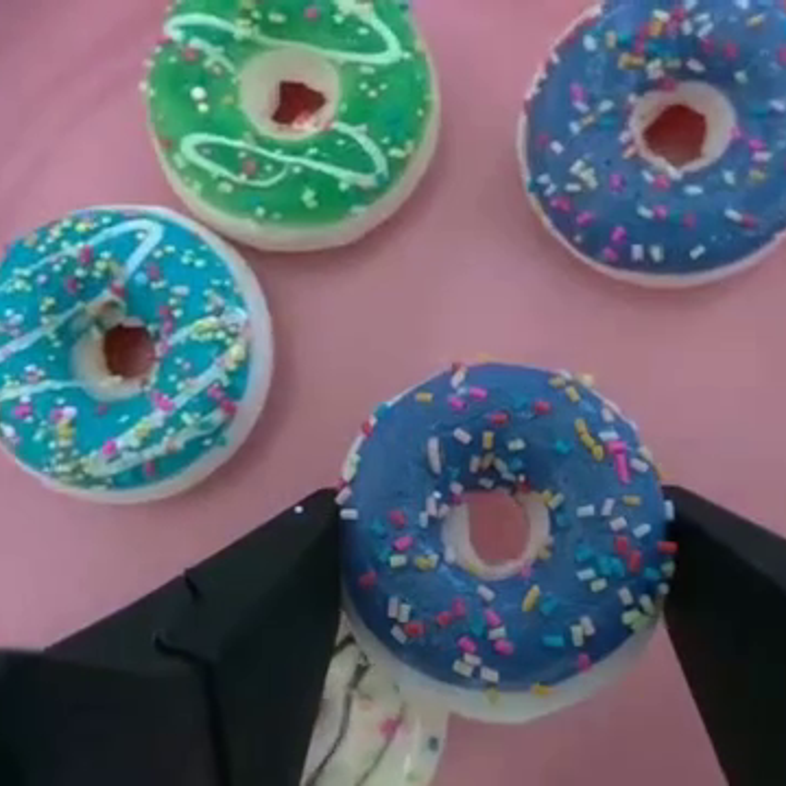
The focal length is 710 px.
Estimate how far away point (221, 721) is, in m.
0.061
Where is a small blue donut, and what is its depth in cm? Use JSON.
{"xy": [669, 225], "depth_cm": 11.1}
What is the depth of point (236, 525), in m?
0.120
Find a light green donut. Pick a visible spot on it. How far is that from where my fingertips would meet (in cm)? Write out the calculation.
Where the fingertips would meet: pixel (505, 524), depth ≈ 11.0 cm
Light green donut: pixel (295, 184), depth ≈ 11.2 cm
Forward = object depth - fingertip depth = 11.2 - 11.0 = 0.2 cm
Right of the fingertips ≈ -3.3 cm
Down from the fingertips ≈ -5.3 cm
Distance = √(forward² + right² + down²) = √(0.2² + (-3.3)² + (-5.3)²) = 6.2 cm
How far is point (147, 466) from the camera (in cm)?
10.8
